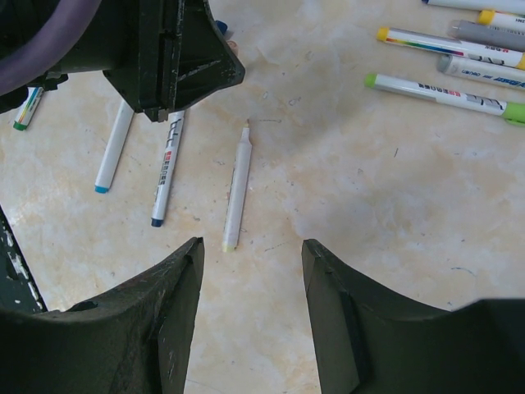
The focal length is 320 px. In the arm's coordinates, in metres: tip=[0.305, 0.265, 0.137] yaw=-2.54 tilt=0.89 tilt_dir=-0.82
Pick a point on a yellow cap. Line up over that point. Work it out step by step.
Yellow cap: pixel (487, 16)
Spot straight below the gripper: (283, 225)
Gap right in the picture ≈ 0.149 m
Gap up in the picture ≈ 0.154 m
Picture right, in the arm's axes = (cos(yaw), sin(yaw)) = (cos(-2.54), sin(-2.54)) = (-0.824, -0.566)
Picture up, in the arm's axes = (-sin(yaw), cos(yaw)) = (0.566, -0.824)
Move = gap right × picture right + gap up × picture up = 0.149 × (-0.824, -0.566) + 0.154 × (0.566, -0.824) = (-0.036, -0.211) m
Target = tip + move = (0.305, 0.265) + (-0.036, -0.211) = (0.269, 0.054) m
Length of the move = √((-0.036)² + (-0.211)²) = 0.214 m
Already lined up (within 0.02 m)? 0.214 ≥ 0.02, so no
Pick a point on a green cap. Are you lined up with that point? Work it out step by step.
Green cap: pixel (514, 112)
Spot straight below the gripper: (283, 225)
Gap right in the picture ≈ 0.168 m
Gap up in the picture ≈ 0.084 m
Picture right, in the arm's axes = (cos(yaw), sin(yaw)) = (cos(-2.54), sin(-2.54)) = (-0.824, -0.566)
Picture up, in the arm's axes = (-sin(yaw), cos(yaw)) = (0.566, -0.824)
Move = gap right × picture right + gap up × picture up = 0.168 × (-0.824, -0.566) + 0.084 × (0.566, -0.824) = (-0.091, -0.164) m
Target = tip + move = (0.305, 0.265) + (-0.091, -0.164) = (0.214, 0.101) m
Length of the move = √((-0.091)² + (-0.164)²) = 0.188 m
Lined up (within 0.02 m)? 0.188 ≥ 0.02, so no
